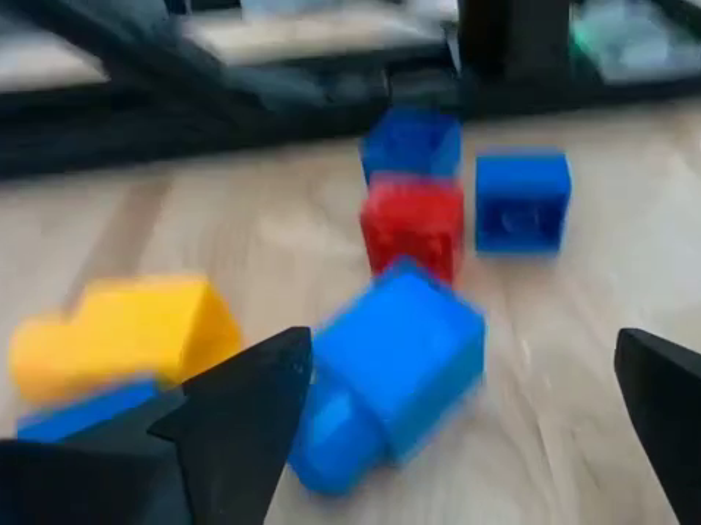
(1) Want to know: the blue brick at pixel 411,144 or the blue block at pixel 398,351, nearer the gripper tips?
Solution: The blue block
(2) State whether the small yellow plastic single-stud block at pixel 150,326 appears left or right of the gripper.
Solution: Left
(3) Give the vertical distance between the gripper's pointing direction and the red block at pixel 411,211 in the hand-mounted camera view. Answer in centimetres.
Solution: Up by 2 centimeters
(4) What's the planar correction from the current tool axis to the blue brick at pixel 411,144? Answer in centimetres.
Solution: Left by 1 centimeter, up by 3 centimeters
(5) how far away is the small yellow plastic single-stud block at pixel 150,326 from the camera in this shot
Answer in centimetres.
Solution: 13 centimeters
